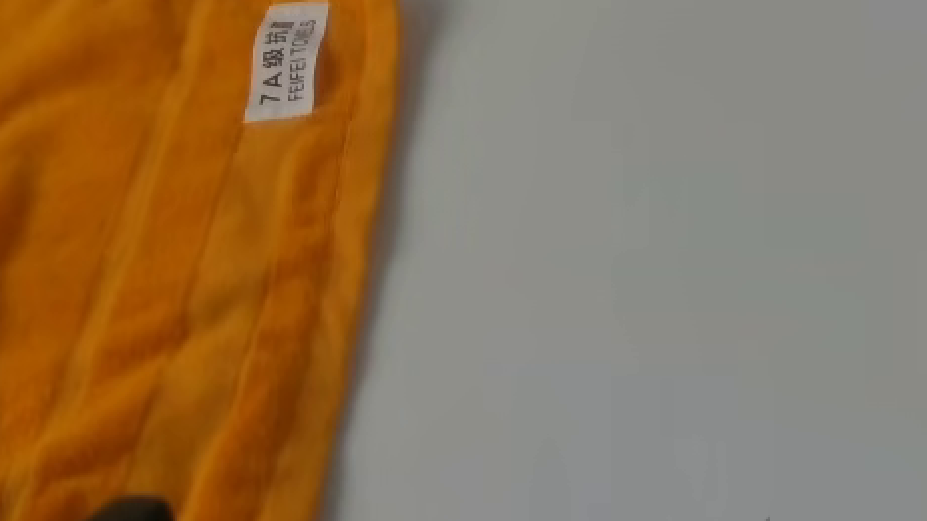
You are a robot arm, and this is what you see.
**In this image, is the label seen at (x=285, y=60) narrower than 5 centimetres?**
Yes.

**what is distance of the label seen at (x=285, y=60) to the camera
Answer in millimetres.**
About 511 millimetres.

